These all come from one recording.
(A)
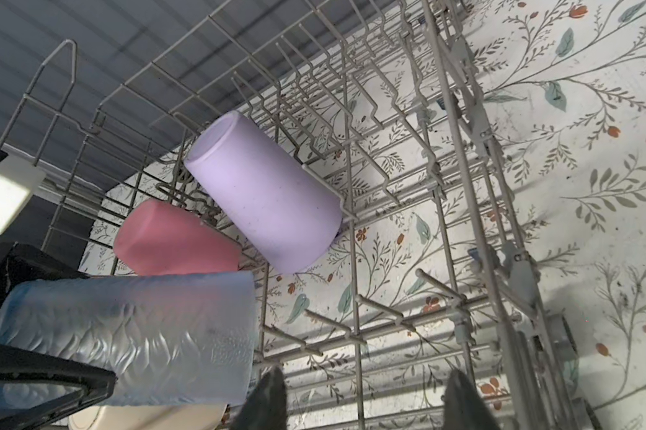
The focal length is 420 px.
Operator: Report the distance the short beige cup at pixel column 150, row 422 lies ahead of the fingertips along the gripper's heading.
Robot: 13.9 cm
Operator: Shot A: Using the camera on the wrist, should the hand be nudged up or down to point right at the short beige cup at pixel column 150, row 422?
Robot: down
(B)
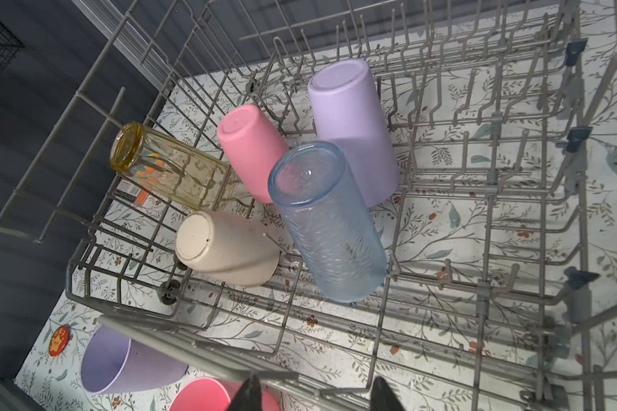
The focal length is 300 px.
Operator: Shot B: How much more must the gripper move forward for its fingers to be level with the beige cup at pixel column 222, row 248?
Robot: 19.4 cm
